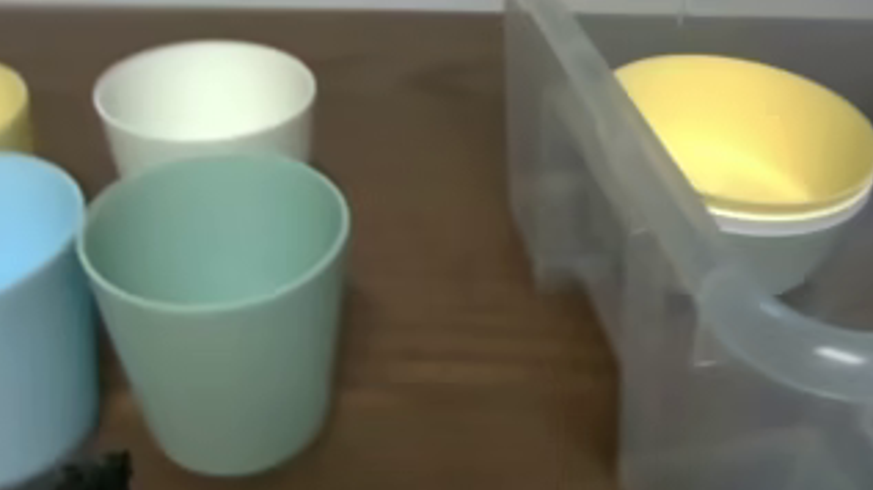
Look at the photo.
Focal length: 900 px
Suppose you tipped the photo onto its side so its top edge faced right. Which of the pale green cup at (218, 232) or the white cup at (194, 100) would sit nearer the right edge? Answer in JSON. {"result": "the white cup"}
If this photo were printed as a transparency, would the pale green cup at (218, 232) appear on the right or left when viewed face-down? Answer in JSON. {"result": "right"}
